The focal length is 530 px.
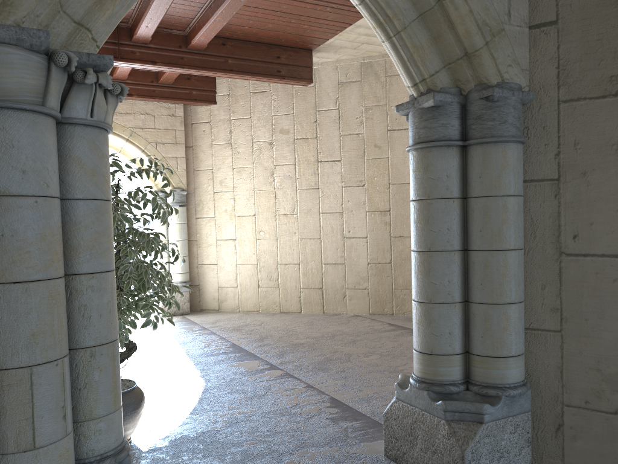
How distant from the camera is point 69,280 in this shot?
1.65m

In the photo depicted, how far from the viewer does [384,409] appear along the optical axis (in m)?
3.43

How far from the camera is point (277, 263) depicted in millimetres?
7397

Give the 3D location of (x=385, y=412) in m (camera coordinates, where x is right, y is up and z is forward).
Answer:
(0.39, -0.79, 2.70)

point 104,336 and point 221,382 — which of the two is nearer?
point 104,336

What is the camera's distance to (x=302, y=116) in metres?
7.16

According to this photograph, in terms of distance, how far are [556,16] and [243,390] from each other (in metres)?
3.01

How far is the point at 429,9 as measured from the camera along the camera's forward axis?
221 centimetres

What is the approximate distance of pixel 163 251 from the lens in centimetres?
315

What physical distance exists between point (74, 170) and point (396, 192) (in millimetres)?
5559

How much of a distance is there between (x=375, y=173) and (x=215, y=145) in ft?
7.65

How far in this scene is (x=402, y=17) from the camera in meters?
2.21

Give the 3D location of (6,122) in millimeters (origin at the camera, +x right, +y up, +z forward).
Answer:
(-799, 355, 1411)

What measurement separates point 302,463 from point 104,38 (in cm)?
208

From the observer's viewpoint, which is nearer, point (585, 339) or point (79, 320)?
point (79, 320)

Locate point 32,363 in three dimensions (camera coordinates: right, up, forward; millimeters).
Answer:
(-756, -291, 1465)

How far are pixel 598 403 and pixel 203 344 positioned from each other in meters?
3.97

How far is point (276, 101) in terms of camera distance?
23.8 ft

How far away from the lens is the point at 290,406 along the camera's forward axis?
3541 mm

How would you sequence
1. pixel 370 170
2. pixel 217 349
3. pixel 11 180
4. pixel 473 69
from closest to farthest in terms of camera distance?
pixel 11 180 → pixel 473 69 → pixel 217 349 → pixel 370 170

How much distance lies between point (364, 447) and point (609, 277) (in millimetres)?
1469

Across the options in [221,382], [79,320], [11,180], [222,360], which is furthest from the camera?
[222,360]

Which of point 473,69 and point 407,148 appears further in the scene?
point 407,148
